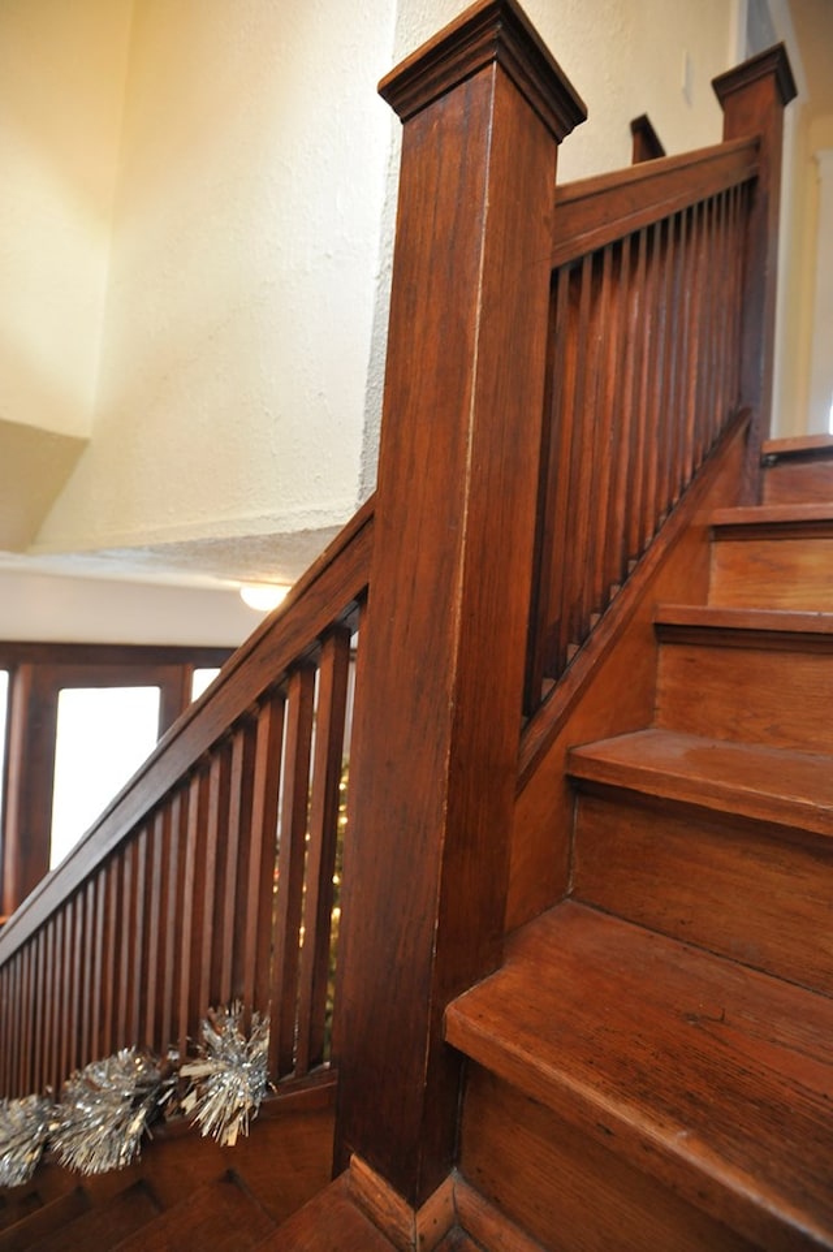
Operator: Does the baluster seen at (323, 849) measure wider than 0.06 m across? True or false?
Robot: false
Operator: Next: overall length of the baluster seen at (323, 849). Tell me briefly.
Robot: Approximately 0.63 m.
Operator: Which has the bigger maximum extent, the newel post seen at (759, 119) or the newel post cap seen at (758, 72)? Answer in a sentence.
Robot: bigger is the newel post
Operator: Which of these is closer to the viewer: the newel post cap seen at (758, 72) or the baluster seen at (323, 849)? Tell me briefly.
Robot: Closer: the baluster
